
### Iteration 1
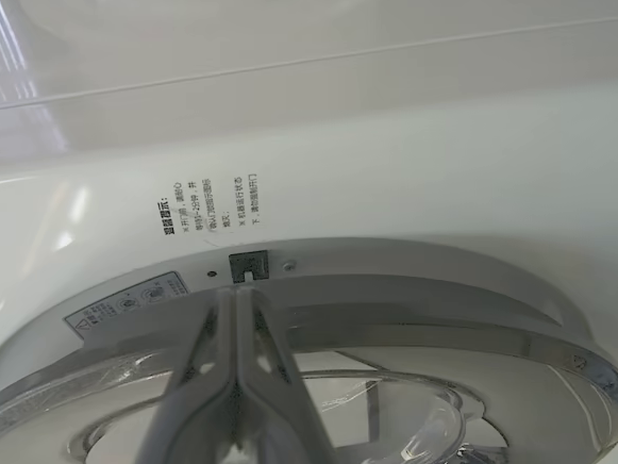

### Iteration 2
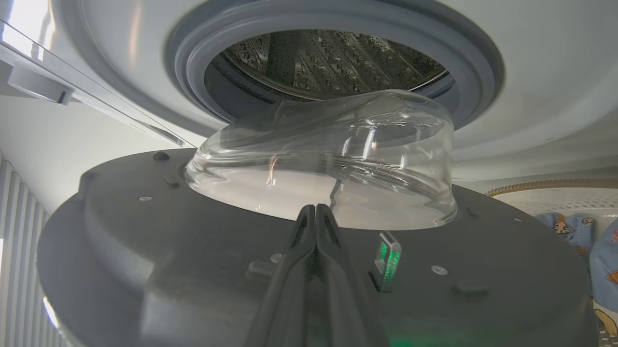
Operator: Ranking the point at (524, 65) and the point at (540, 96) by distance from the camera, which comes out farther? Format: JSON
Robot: {"value": "point at (540, 96)"}
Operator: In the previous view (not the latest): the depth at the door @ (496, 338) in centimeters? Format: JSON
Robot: {"value_cm": 21.2}
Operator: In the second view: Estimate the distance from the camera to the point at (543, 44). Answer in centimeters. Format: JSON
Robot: {"value_cm": 11.4}
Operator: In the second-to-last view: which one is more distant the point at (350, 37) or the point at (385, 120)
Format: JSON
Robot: {"value": "point at (350, 37)"}
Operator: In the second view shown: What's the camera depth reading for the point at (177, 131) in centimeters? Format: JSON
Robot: {"value_cm": 36.1}
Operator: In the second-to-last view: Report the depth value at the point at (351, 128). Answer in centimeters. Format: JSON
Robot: {"value_cm": 20.9}
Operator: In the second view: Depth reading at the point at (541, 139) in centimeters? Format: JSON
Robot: {"value_cm": 25.6}
